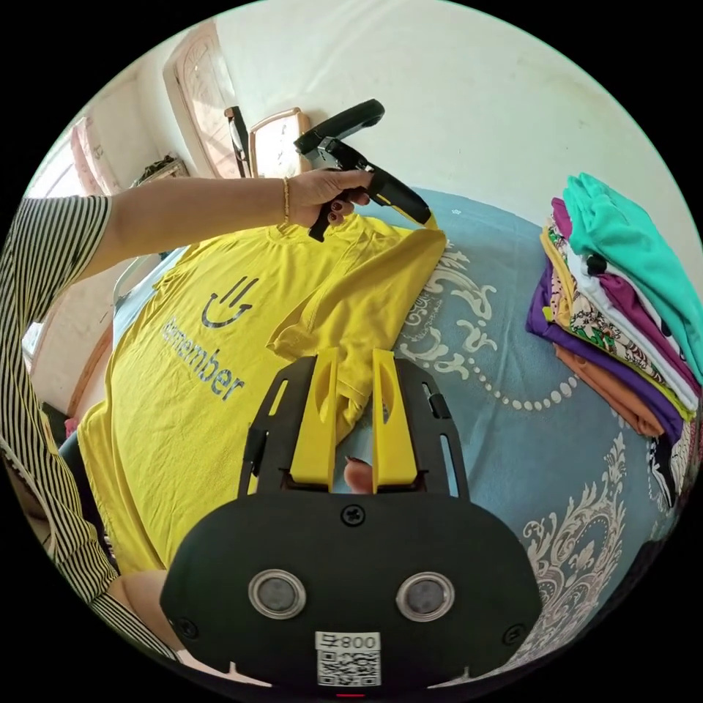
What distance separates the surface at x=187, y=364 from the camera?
Roughly 279 mm from the viewpoint.
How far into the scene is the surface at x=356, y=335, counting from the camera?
Somewhere near 239 mm.
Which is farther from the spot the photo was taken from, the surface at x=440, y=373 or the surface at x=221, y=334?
The surface at x=221, y=334 lies farther out.
